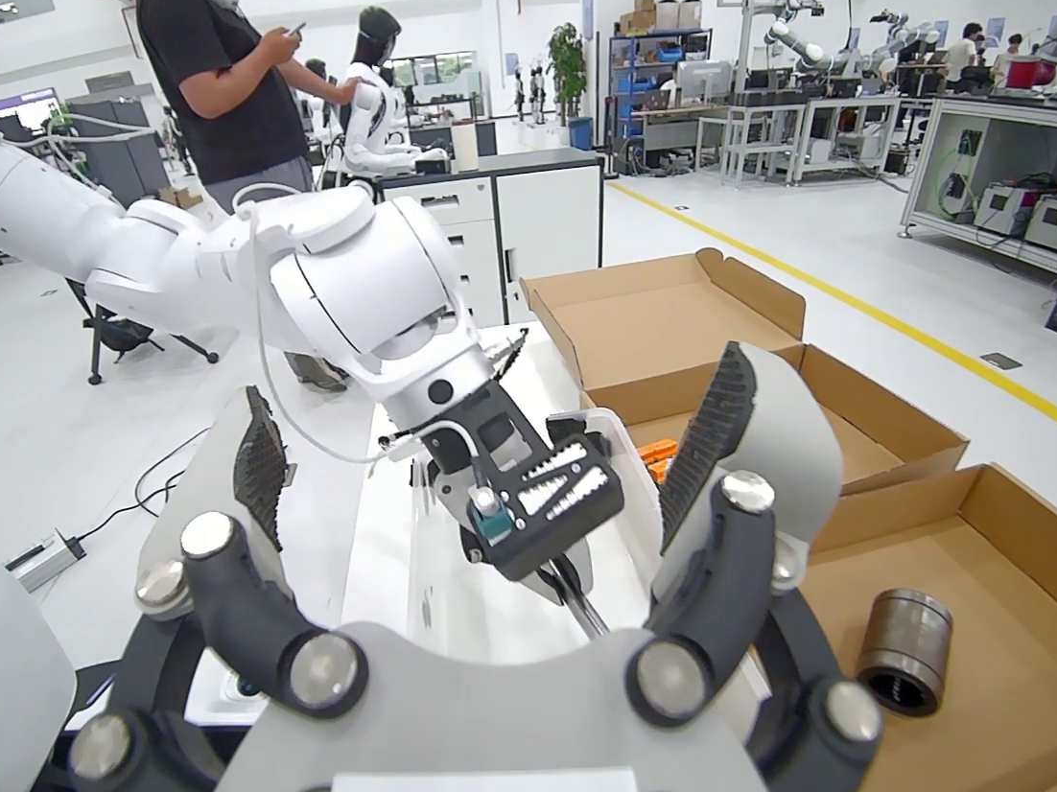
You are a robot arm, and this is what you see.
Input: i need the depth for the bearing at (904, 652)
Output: Looks like 11.0 inches.
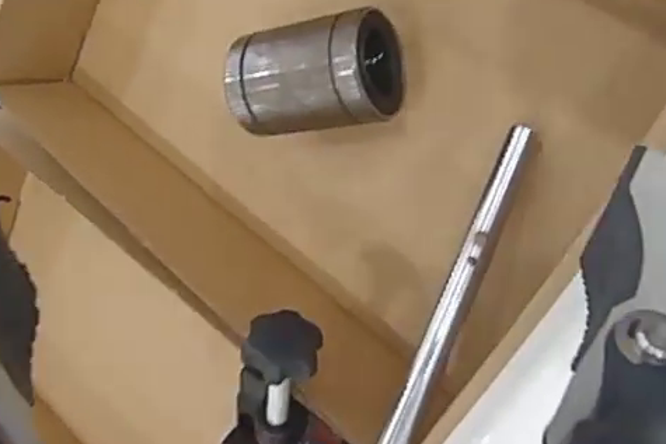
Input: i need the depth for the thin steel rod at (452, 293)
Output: Looks like 10.9 inches.
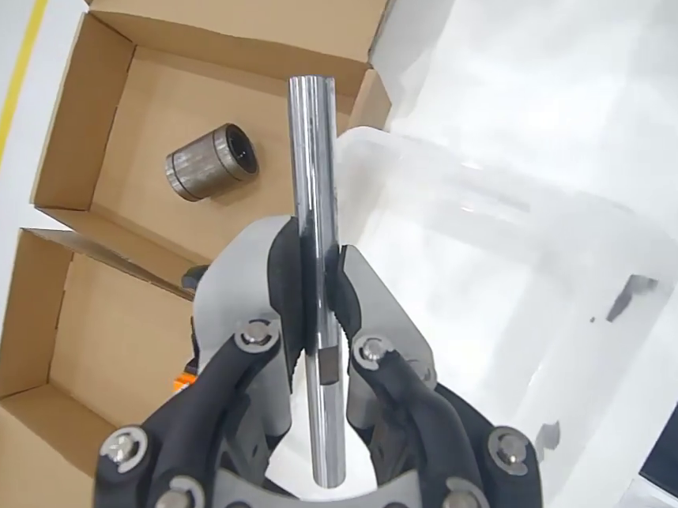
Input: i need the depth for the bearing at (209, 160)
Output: Looks like 12.9 inches.
